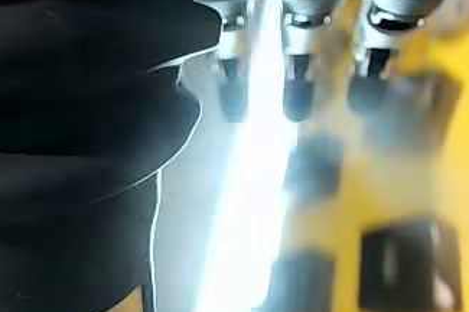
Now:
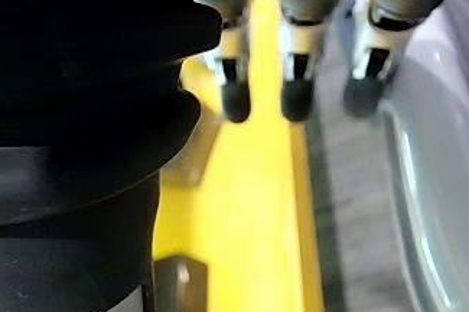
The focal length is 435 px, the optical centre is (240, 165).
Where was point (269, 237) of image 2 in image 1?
out of view
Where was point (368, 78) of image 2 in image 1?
on the gripper
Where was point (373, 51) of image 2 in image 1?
on the gripper
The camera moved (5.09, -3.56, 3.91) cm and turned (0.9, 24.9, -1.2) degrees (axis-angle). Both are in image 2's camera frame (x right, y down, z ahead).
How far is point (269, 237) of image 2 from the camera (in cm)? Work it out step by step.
In image 1: out of view, so can't triangulate
Depth ≈ 44.4 cm
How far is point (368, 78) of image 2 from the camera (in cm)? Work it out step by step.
In image 1: it moves with the camera, so can't triangulate
Depth ≈ 13.3 cm
